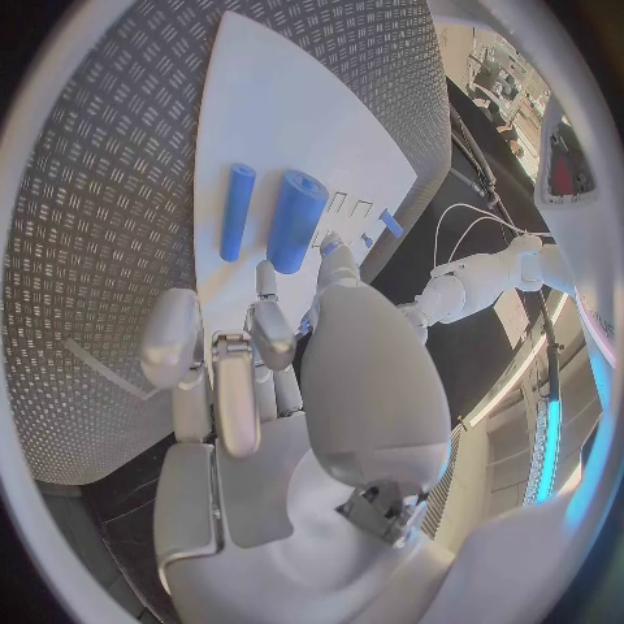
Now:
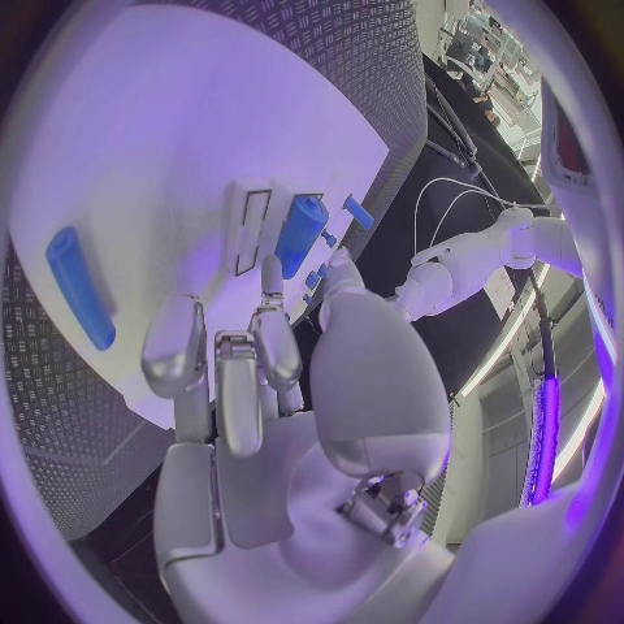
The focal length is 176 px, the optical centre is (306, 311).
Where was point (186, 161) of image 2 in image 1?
[311, 158]
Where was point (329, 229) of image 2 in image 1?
[367, 233]
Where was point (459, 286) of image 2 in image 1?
[471, 299]
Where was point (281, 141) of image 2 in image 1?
[355, 161]
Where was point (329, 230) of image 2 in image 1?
[367, 234]
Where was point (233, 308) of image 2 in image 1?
[295, 275]
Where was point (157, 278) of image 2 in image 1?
[269, 226]
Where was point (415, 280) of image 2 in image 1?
[433, 289]
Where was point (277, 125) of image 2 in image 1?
[355, 151]
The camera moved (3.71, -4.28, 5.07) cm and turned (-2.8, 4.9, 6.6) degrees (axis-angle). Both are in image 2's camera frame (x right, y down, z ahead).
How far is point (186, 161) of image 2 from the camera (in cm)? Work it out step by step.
In image 1: (311, 158)
Lens distortion: too large to triangulate
Depth by eye ≈ 5.7 cm
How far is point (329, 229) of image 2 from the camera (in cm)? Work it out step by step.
In image 1: (367, 233)
Lens distortion: too large to triangulate
Depth by eye ≈ 24.4 cm
